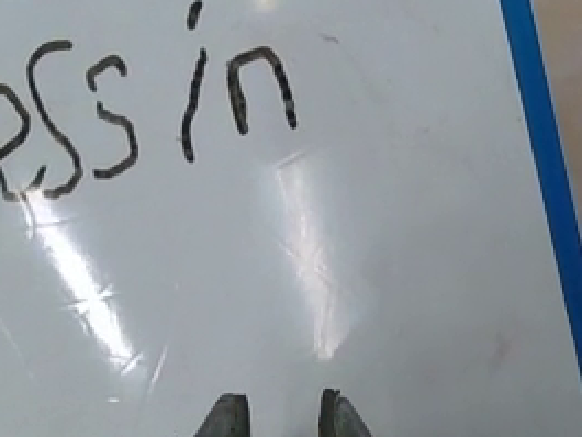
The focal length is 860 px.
Query: At what distance from the camera does the point at 572,286 appear? No need to be exact.
Result: About 0.18 m.
Query: Let me know whether the point at 124,310 is farther from the camera than 0.4 m.
Result: No.
Query: The point at 561,29 vs the point at 262,383: is the first one nearer the camera?
Result: No.
Query: How far is it from the point at 572,286 over to the point at 262,383? No need to be exact.
Result: About 0.08 m.
Query: Along the viewing direction, how far away is the point at 172,9? No need to be exact.
Result: About 0.20 m.
Query: In this picture, how far from the camera is the point at 185,229? No need to be exact.
Result: About 0.21 m.
Query: Measure the point at 504,181 to the point at 124,310, straight line. No need to be exact.
Result: About 0.10 m.
Query: distance camera the point at 504,181
No need to be exact.
Result: About 0.18 m.
